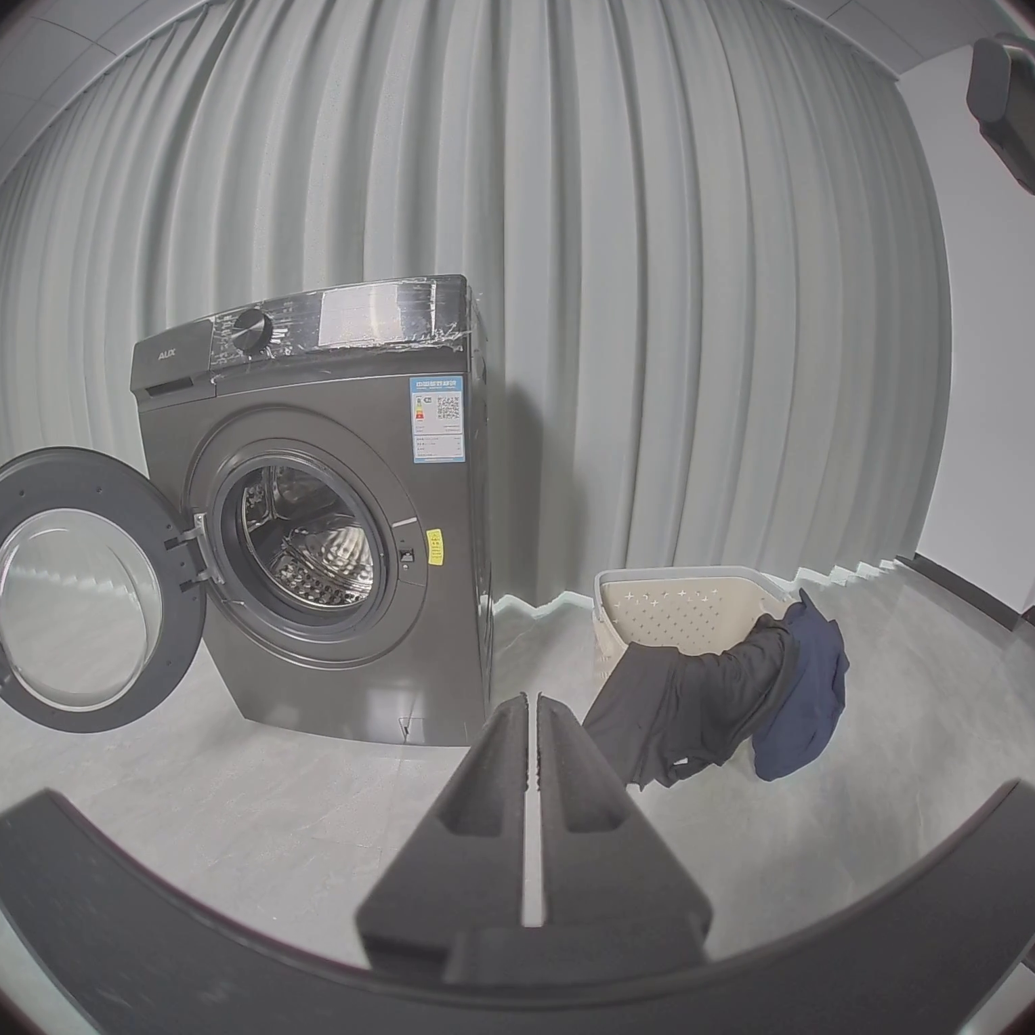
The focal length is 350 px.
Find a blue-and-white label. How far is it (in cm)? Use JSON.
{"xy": [437, 397], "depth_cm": 42.5}
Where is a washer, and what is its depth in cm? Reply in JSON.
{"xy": [310, 516], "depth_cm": 79.3}
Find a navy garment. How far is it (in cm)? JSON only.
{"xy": [803, 726], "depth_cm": 45.2}
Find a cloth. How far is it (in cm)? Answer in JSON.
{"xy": [667, 715], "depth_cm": 45.2}
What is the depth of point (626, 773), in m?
0.478
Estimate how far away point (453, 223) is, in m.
0.780
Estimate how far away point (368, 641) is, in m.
0.550
